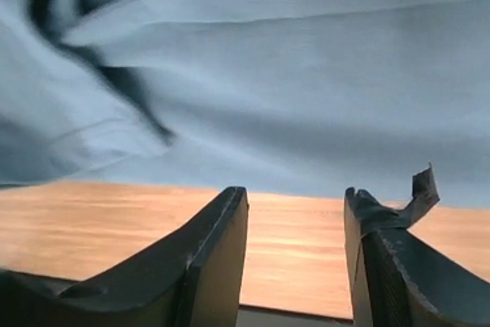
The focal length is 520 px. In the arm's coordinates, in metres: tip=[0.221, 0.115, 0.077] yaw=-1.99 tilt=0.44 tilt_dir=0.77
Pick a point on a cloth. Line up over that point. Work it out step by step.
Cloth: at (311, 5)
Spot straight below the gripper: (364, 81)
Offset right in the image ≈ -0.021 m
Offset up in the image ≈ 0.028 m
Image right, in the arm's axes = (cos(yaw), sin(yaw)) = (cos(-1.99), sin(-1.99)) = (-0.407, -0.913)
Image up, in the arm's axes = (-sin(yaw), cos(yaw)) = (0.913, -0.407)
Move = offset right * image right + offset up * image up = -0.021 * (-0.407, -0.913) + 0.028 * (0.913, -0.407) = (0.034, 0.008) m
Goal = tip + move = (0.221, 0.115) + (0.034, 0.008) = (0.255, 0.123) m
Length of the move = sqrt(0.034^2 + 0.008^2) = 0.035 m
Lined up before the move (within 0.02 m)? 0.035 >= 0.02, so no
